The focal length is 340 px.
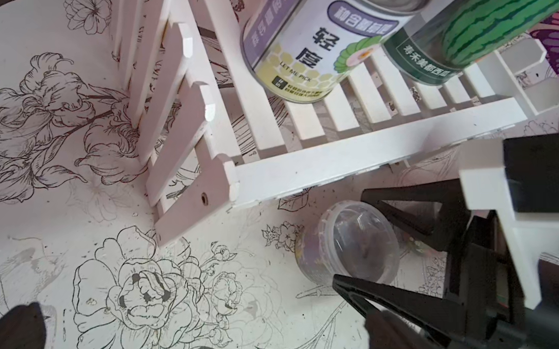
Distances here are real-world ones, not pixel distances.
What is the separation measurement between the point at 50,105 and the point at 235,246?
0.688 ft

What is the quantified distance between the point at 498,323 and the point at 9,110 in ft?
1.23

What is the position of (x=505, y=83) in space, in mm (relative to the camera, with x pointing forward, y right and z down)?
(327, 182, -74)

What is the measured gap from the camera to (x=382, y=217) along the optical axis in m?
0.32

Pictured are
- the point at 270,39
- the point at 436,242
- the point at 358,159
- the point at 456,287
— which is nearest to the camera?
the point at 270,39

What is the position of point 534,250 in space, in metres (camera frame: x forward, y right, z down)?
(0.222, 0.131, 0.035)

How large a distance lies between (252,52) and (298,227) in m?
0.19

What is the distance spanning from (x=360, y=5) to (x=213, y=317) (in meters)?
0.25

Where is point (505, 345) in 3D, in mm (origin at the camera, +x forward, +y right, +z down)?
(235, 121, 87)

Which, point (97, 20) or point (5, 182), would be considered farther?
point (97, 20)

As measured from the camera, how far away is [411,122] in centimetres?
26.0

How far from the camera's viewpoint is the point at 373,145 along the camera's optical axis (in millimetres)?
237

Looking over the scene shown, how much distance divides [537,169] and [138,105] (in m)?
0.26

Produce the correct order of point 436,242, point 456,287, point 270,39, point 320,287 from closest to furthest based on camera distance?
point 270,39
point 456,287
point 436,242
point 320,287

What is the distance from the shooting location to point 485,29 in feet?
0.81

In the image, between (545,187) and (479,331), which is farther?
(479,331)

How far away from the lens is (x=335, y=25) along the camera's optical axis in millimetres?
173

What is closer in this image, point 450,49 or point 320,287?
point 450,49

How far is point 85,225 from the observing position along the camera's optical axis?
0.866ft

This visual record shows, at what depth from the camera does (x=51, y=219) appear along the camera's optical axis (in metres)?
0.25

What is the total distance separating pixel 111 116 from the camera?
29.7 cm

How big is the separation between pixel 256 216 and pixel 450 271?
0.16 m

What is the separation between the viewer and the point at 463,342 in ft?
0.77
